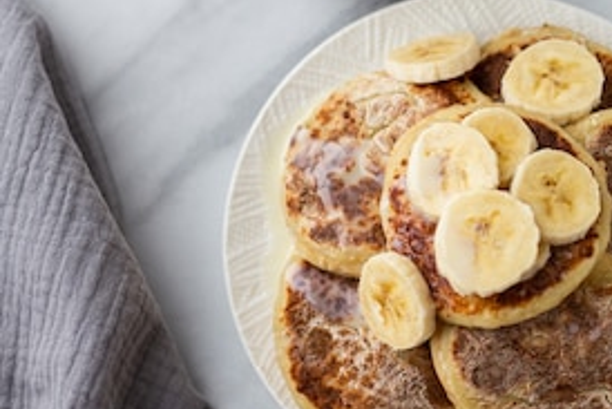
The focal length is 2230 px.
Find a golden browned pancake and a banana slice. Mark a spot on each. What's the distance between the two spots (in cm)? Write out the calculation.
Golden browned pancake: at (561, 369), depth ≈ 85.7 cm
Banana slice: at (485, 242), depth ≈ 82.7 cm
Offset across the image ≈ 5.9 cm
Depth offset = 85.7 − 82.7 = 3.0 cm
Distance = √(offset across the image² + depth offset²) = √(5.9² + 3.0²) = 6.6 cm
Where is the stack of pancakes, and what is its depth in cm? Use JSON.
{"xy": [521, 329], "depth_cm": 85.5}
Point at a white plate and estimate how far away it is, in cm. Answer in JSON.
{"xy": [273, 238], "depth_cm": 89.6}
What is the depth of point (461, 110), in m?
0.865
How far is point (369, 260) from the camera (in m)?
0.850
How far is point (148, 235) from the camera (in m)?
0.919
